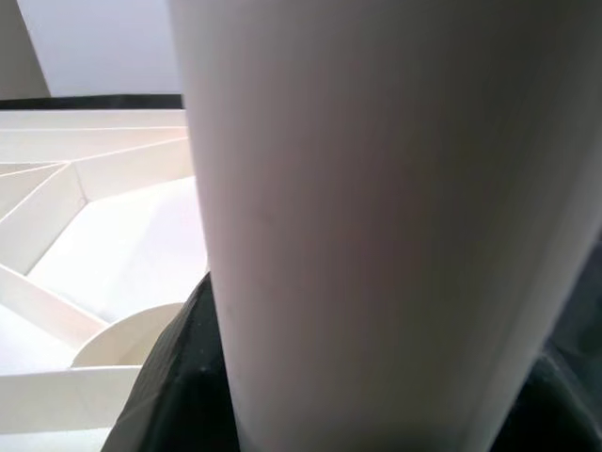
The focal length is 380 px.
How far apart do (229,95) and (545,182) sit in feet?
0.123

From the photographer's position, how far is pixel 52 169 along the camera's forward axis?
0.905 ft

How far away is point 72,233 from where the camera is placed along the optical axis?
0.253 m

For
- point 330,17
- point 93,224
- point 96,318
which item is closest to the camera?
point 330,17

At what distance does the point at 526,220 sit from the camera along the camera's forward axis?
0.148 feet

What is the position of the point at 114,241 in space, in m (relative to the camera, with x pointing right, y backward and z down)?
(-0.120, -0.246, 0.014)

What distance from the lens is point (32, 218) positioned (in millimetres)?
252

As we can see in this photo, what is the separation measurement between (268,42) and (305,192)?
16 millimetres

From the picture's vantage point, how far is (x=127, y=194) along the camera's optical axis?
1.003 feet

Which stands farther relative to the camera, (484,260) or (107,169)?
(107,169)

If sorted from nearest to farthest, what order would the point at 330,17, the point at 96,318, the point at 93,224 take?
the point at 330,17 < the point at 96,318 < the point at 93,224

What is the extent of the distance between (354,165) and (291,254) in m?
0.014

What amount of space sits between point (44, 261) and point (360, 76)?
24.7cm

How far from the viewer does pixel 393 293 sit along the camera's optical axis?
49mm

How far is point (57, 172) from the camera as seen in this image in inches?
10.80

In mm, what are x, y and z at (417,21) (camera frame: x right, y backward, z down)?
(11, -35, -18)

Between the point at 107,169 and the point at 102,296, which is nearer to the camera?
the point at 102,296

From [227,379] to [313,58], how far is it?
49 mm

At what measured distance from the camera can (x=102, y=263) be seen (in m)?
0.224

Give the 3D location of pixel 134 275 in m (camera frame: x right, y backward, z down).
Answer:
(-0.094, -0.214, 0.031)

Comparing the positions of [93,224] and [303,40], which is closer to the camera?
[303,40]

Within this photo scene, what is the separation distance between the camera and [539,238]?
0.156 feet
